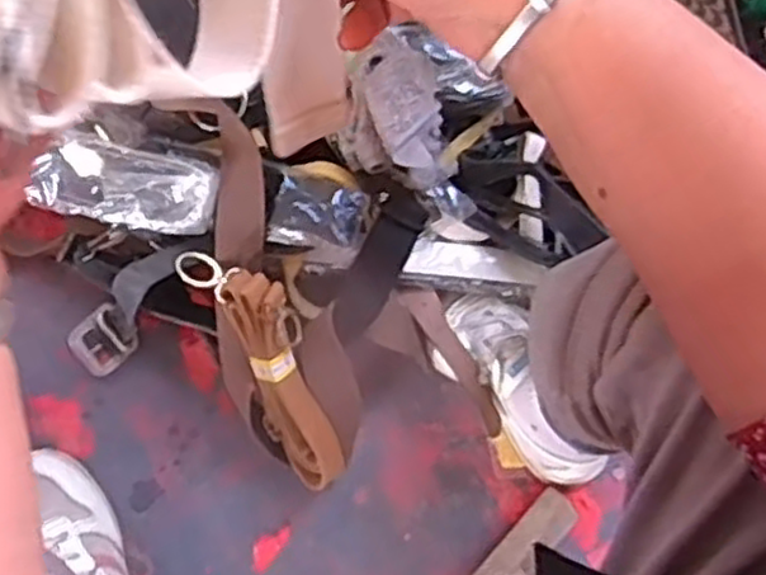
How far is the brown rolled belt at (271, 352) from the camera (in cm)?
69.7
